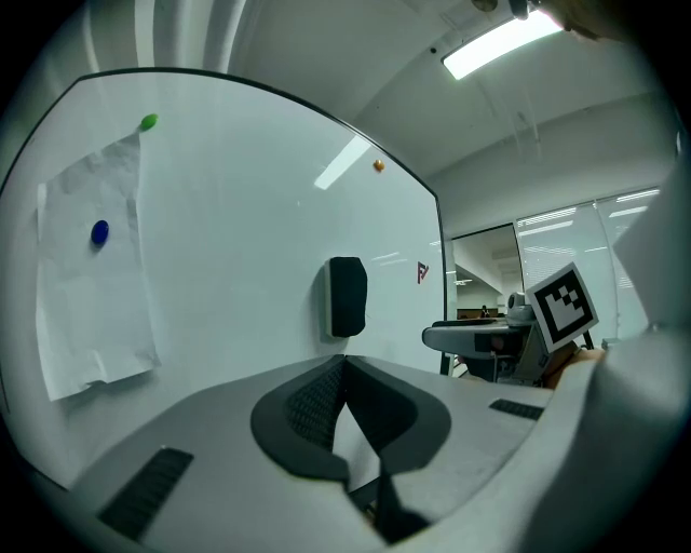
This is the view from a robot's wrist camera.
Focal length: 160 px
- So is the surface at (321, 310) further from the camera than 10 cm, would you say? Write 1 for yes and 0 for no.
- 1
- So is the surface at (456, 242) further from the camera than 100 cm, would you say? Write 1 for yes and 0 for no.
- 1
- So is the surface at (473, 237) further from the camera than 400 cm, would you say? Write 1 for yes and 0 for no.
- 0
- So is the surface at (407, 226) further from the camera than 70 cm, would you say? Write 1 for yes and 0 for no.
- 0
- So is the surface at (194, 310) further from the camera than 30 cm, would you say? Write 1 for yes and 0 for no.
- 0
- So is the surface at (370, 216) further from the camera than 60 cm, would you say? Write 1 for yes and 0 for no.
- 0
